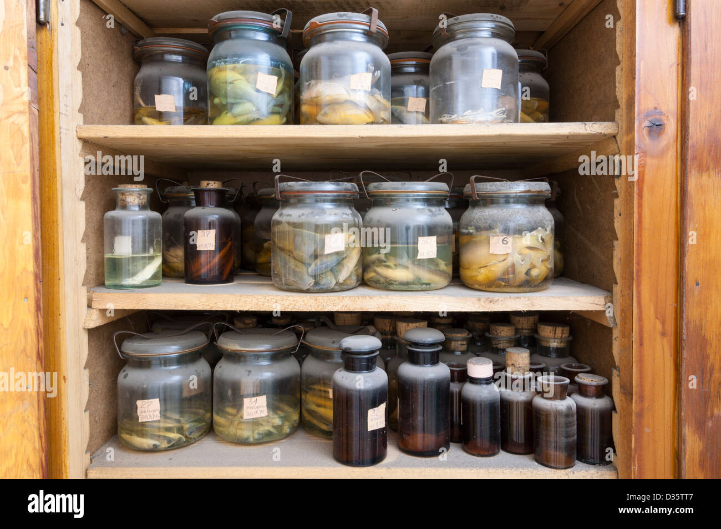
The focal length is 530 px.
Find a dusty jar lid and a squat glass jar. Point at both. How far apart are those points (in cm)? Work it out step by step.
Dusty jar lid: pixel (163, 343), depth ≈ 65.4 cm
Squat glass jar: pixel (163, 391), depth ≈ 65.2 cm
Gap across the image ≈ 5.7 cm
Depth gap = 65.4 − 65.2 = 0.2 cm
Total distance = √(gap across the image² + depth gap²) = √(5.7² + 0.2²) = 5.7 cm
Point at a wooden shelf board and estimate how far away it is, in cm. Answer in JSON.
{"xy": [345, 144], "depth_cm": 63.8}
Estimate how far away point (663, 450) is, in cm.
57.3
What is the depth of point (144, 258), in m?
0.659
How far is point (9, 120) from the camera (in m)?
0.559
